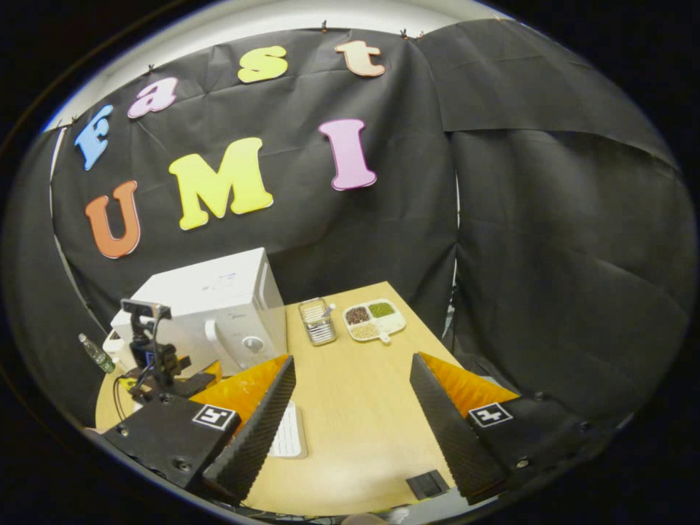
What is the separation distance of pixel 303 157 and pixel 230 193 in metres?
0.29

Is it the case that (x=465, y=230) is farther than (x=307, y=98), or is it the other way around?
(x=465, y=230)

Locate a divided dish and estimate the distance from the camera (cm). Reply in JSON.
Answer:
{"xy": [375, 321], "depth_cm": 64.5}

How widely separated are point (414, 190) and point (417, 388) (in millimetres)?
855

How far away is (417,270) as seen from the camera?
0.96 metres

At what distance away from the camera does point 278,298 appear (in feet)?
2.21

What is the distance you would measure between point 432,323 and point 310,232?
81.1 centimetres

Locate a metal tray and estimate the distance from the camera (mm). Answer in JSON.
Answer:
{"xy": [317, 322], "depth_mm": 600}

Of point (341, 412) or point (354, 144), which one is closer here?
point (341, 412)

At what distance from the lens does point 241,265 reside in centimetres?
55.6

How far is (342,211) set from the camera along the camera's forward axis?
31.84 inches

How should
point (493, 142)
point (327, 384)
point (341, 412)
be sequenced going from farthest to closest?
point (493, 142)
point (327, 384)
point (341, 412)

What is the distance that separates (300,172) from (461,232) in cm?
70.0

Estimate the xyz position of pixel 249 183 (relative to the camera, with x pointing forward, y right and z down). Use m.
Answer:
(0.703, -0.347, -0.313)

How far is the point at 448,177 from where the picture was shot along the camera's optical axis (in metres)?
0.83

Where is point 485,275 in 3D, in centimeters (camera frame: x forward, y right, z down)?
(82.0, 54.8, 5.5)

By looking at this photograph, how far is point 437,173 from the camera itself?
2.692 feet

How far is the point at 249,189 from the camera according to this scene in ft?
2.33

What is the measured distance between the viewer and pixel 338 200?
0.78m
